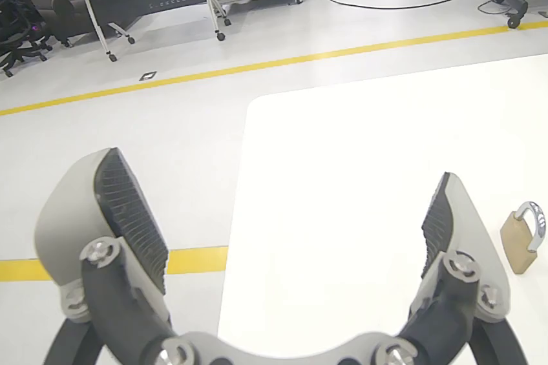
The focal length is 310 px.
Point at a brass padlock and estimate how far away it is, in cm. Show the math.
Location: (520, 246)
Opposite edges: (500, 228), (540, 244)
Span in pixels = √((540 − 500)² + (244 − 228)²) = 43 px
Real span ≈ 3.8 cm
Depth = focal length × real span ÷ span in pixels = 310 × 3.8 ÷ 43 = 27.4 cm
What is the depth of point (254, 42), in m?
2.528
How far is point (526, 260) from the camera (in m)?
0.252
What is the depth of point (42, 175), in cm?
174.6
